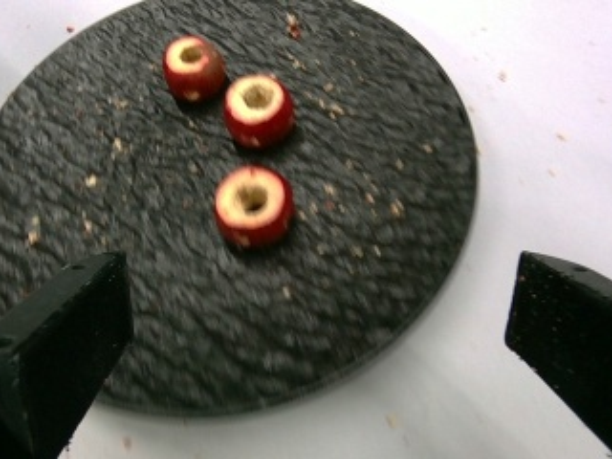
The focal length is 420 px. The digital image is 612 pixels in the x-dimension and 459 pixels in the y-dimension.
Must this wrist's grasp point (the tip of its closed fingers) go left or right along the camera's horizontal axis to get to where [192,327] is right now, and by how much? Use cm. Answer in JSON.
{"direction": "left", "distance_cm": 4.3}

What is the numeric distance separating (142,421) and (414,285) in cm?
10.9

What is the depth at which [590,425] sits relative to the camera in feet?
0.253

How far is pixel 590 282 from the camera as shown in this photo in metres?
0.077

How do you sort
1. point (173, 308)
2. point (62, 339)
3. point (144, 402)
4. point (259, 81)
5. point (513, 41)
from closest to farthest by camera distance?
point (62, 339), point (144, 402), point (173, 308), point (259, 81), point (513, 41)

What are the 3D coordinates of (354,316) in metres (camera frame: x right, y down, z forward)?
(0.016, 0.030, 0.143)

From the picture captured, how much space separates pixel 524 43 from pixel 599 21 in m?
0.042

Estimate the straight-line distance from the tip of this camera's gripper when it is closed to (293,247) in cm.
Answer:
5.1

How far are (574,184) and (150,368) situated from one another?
18.6 cm

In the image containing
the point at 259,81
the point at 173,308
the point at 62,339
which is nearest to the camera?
the point at 62,339

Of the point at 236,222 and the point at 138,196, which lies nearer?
the point at 236,222

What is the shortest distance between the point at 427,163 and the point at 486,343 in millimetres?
72

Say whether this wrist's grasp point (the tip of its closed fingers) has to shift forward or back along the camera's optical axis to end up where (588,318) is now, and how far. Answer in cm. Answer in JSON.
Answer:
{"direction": "back", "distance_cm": 3.8}

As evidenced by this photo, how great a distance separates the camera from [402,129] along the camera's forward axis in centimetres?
18.0

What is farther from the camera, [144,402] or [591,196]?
[591,196]

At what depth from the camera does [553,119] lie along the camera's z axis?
0.199 meters

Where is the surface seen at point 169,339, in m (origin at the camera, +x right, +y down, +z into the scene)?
(-0.048, 0.039, 0.144)

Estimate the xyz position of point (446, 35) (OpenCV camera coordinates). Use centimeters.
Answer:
(7.5, -10.4, 22.5)

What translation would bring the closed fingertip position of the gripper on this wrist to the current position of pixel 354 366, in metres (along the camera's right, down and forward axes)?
(0.014, 0.037, 0.019)

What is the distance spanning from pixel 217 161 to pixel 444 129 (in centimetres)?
9.8

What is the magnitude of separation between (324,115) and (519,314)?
127 millimetres

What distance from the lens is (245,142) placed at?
0.178m

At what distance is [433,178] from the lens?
166 millimetres

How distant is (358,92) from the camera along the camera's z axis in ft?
0.629

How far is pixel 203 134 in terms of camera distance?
0.625 feet

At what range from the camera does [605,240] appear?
17.4 centimetres

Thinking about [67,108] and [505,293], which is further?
[67,108]
